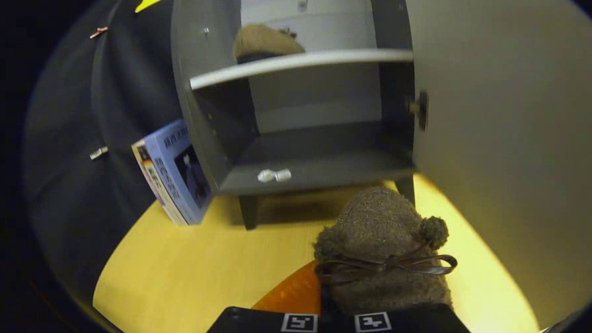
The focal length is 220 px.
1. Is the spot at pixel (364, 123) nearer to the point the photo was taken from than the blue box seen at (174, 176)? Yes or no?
no
